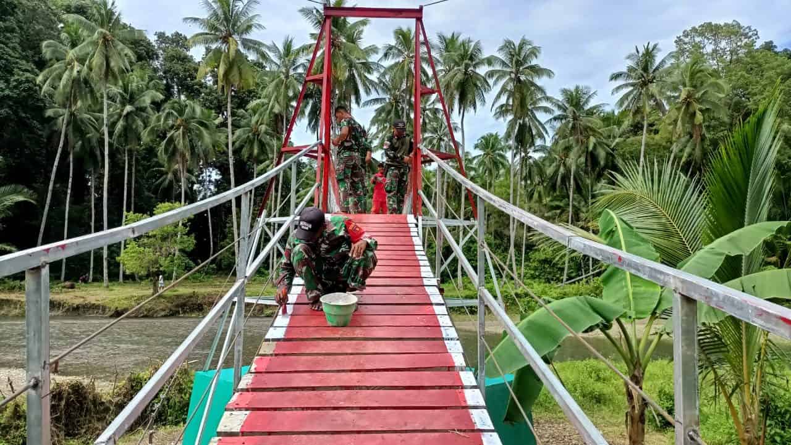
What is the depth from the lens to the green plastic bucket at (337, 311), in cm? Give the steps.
Edges: (320, 300), (358, 300)
Real span parallel to the image plane ≈ 27.4 cm
Span in the image = 358 - 320 = 38 px
Focal length ≈ 500 px
Depth = focal length * real span / span in the image = 500 * 27.4 / 38 = 360.5 cm
